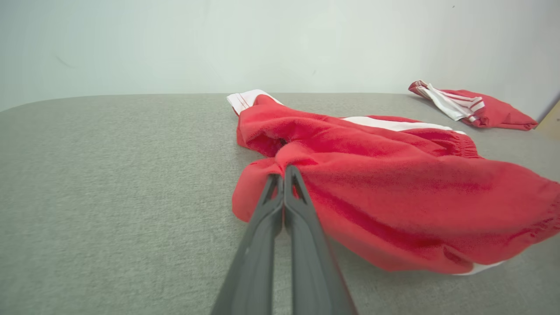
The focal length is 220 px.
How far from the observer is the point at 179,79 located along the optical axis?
19.12 inches

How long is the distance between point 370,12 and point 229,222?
0.575m

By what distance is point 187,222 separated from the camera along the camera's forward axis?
6.34 inches

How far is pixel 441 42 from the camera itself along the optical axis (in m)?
0.586

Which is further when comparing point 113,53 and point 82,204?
point 113,53

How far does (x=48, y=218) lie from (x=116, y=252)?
0.067 metres

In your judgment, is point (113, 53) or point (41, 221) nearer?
point (41, 221)

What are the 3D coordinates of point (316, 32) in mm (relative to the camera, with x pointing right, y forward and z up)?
(93, 498, 280)

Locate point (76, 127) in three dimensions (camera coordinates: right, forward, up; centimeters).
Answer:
(-24.0, 24.9, 2.9)

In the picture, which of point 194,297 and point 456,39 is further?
point 456,39

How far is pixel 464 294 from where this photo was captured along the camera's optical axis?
14.4cm

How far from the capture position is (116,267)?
13.5 cm

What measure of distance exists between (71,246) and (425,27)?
2.573 ft

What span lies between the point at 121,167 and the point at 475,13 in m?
0.883

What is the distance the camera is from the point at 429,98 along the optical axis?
0.417 meters

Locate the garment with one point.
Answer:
(350, 175)

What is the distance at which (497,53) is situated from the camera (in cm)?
64.8

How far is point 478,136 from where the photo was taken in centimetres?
32.0
